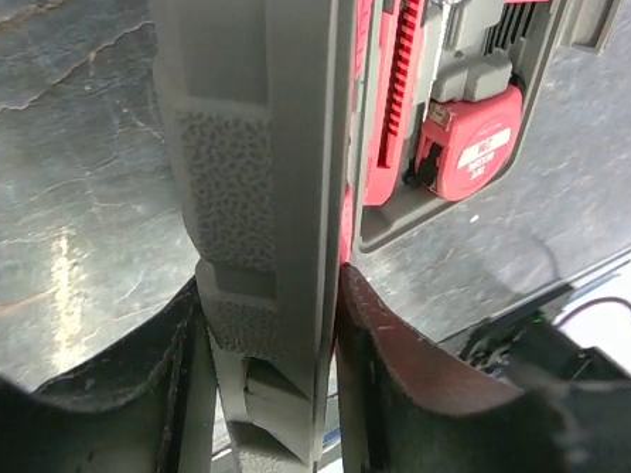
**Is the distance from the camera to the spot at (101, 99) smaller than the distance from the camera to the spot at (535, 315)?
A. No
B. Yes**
B

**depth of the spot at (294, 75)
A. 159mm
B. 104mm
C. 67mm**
C

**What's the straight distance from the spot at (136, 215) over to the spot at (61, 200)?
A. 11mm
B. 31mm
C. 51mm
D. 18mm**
B

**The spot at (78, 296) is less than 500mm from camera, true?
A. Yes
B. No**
A

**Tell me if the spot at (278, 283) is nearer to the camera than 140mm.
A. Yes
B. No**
A

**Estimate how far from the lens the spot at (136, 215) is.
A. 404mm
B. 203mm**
B

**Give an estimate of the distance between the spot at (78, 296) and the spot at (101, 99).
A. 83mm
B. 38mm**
A

